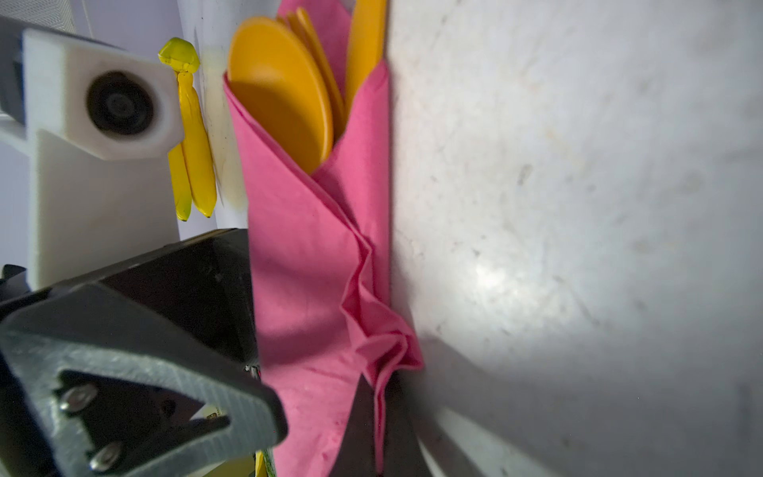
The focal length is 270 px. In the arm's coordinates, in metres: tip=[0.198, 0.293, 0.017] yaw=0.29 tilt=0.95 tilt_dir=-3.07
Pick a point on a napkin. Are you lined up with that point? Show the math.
Napkin: at (332, 335)
Spot straight below the gripper: (373, 383)
Error right in the picture ≈ -0.019 m
Error up in the picture ≈ 0.011 m
Picture right, in the arm's axes = (cos(yaw), sin(yaw)) = (cos(0.29), sin(0.29)) = (0.958, 0.286)
Picture up, in the arm's axes = (-sin(yaw), cos(yaw)) = (-0.286, 0.958)
Move = error right · picture right + error up · picture up = -0.019 · (0.958, 0.286) + 0.011 · (-0.286, 0.958) = (-0.021, 0.005) m
New position = tip + move = (0.198, 0.293) + (-0.021, 0.005) = (0.177, 0.298) m
Distance to move = √((-0.021)² + 0.005²) = 0.022 m
Lined up (within 0.02 m)? 0.022 ≥ 0.02, so no
